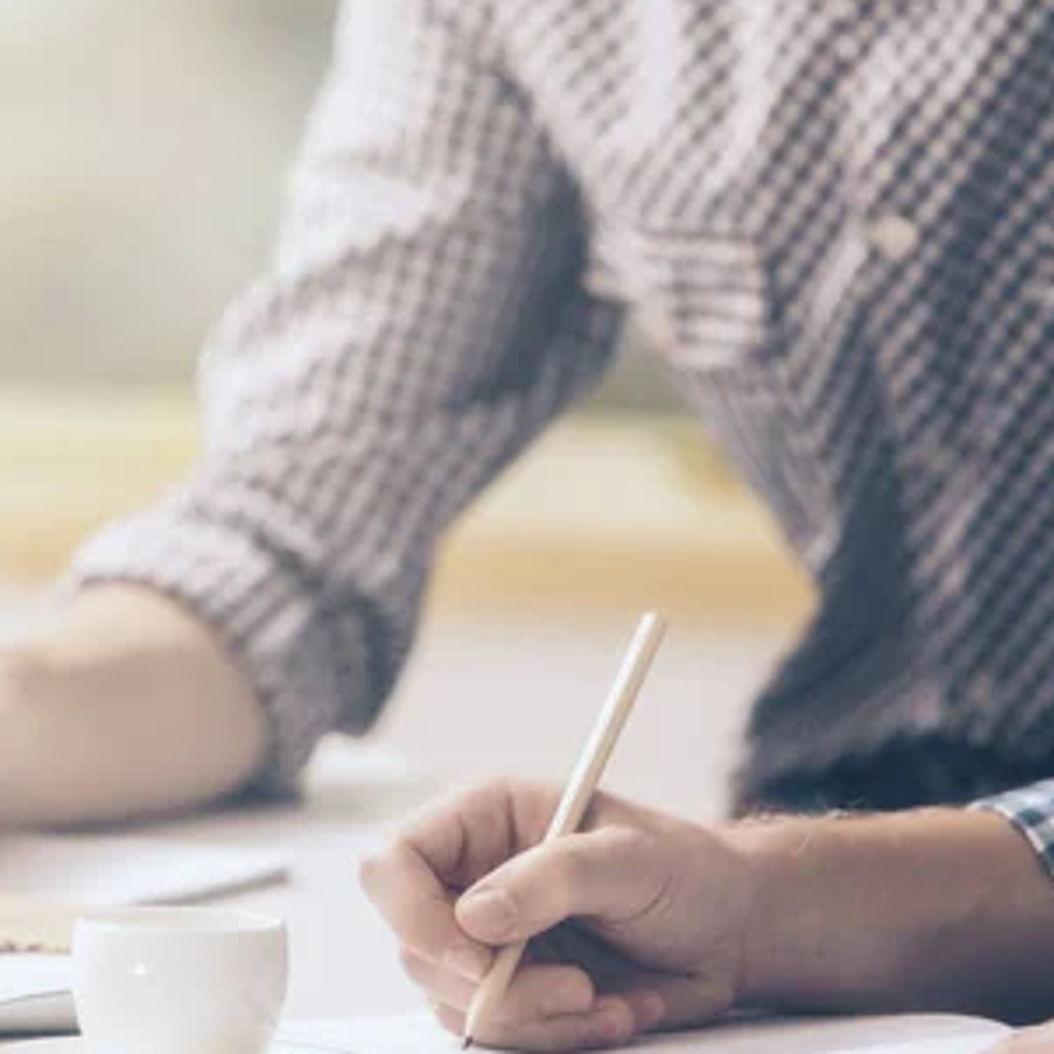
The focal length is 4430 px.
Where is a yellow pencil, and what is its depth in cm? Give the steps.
Pixel: (579, 793)
Edges: (467, 1048), (660, 614)
Span in the image = sqrt((660 - 467)^2 + (1048 - 614)^2) = 475 px
Real span: about 15.4 cm
Depth = focal length * real span / span in the image = 4430 * 15.4 / 475 = 143.6 cm
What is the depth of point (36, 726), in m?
1.885
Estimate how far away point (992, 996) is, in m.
1.496
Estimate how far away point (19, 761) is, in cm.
187.3
